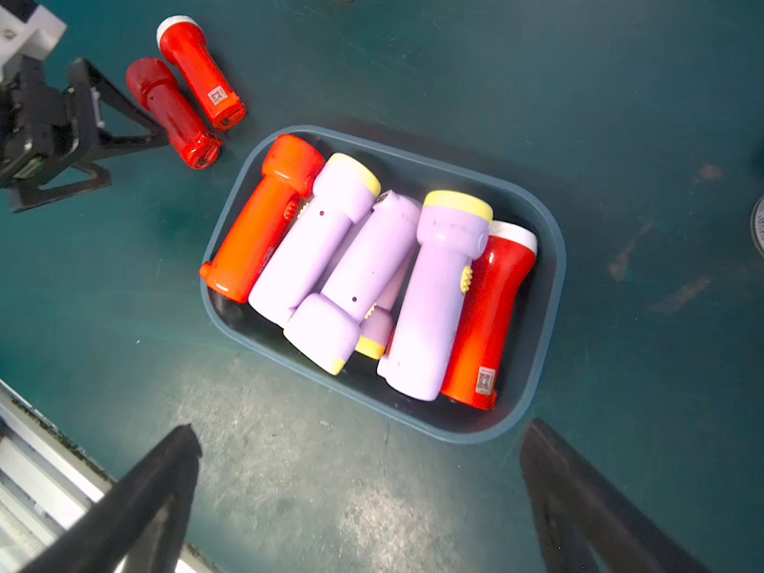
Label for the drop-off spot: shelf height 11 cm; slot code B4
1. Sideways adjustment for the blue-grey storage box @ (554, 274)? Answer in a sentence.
Relative to the jaws, the side-to-side position of the blue-grey storage box @ (554, 274) is 13.4 cm to the right.
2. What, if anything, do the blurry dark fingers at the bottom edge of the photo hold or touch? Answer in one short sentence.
They aren't holding or touching anything.
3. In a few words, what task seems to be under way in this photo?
Sorting flashlights with a bin
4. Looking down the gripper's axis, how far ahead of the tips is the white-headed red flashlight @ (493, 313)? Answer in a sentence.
The forward offset of the white-headed red flashlight @ (493, 313) from the gripper's fingertips along the gripper's pointing direction is 14.3 cm.
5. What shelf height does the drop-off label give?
11 cm
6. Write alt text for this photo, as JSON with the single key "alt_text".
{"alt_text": "Lilac and red flashlights in a dark plastic bin on a worn green surface, with two more red flashlights lying near a second robot gripper."}
